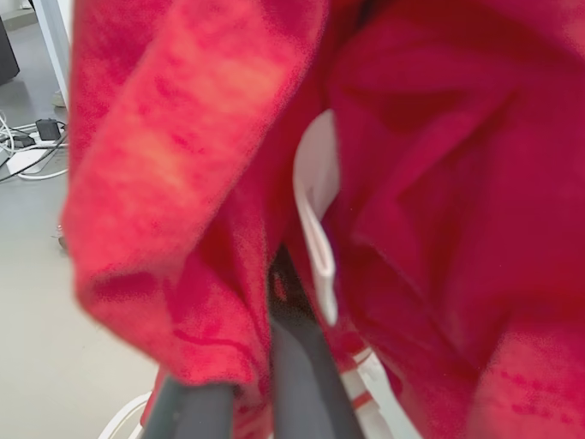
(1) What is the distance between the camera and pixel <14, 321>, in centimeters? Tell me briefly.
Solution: Maybe 71.3cm.
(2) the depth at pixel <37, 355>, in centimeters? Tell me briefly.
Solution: Looks like 65.4cm.
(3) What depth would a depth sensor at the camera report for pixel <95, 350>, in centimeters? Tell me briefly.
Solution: Approximately 66.7cm.
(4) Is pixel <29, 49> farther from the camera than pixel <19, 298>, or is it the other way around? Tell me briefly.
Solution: It would be pixel <29, 49>.
